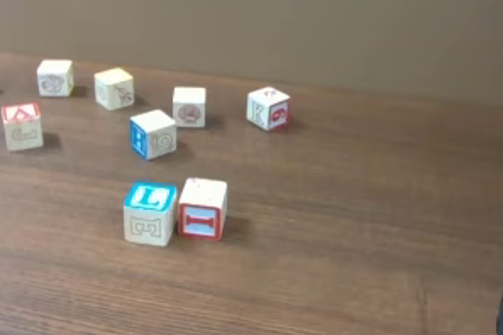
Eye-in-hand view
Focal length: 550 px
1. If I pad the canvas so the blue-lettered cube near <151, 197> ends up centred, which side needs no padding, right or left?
right
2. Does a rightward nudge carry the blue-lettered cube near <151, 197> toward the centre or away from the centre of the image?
toward the centre
